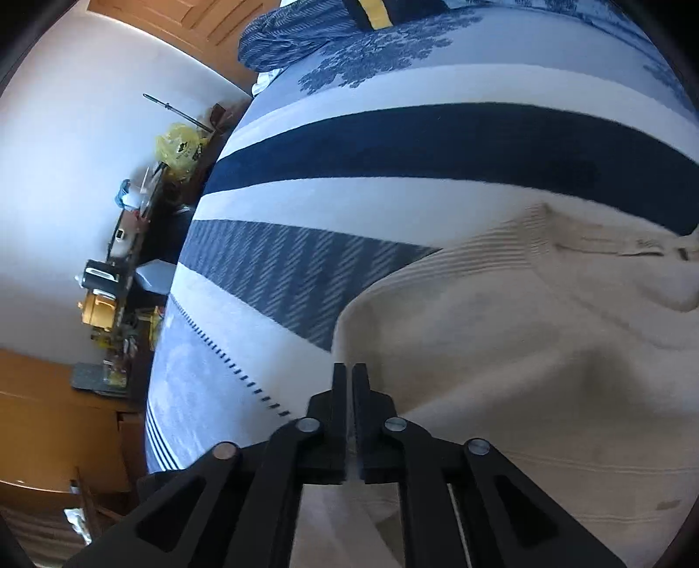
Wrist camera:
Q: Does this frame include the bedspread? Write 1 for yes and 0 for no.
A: 1
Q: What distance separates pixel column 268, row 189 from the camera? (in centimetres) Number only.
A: 32.7
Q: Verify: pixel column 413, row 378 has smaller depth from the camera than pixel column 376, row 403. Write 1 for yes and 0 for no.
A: 0
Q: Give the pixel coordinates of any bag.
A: column 179, row 148
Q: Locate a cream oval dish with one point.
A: not in view
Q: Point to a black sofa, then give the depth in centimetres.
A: not in the image
